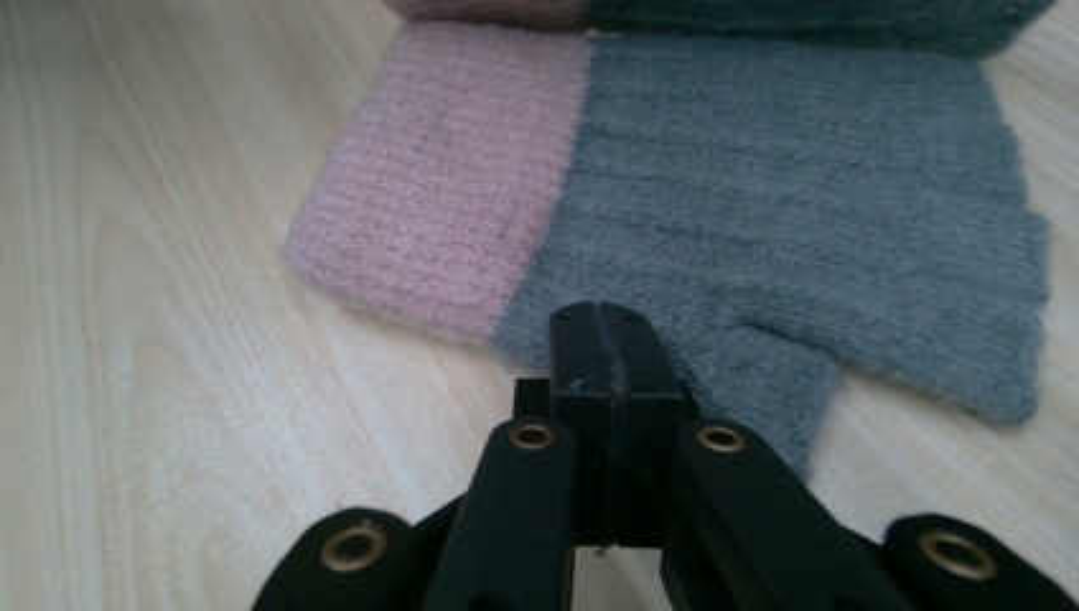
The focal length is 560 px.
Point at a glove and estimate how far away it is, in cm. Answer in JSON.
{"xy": [762, 189], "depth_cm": 11.1}
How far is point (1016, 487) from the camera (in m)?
0.099
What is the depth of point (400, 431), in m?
0.115
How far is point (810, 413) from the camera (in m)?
0.090
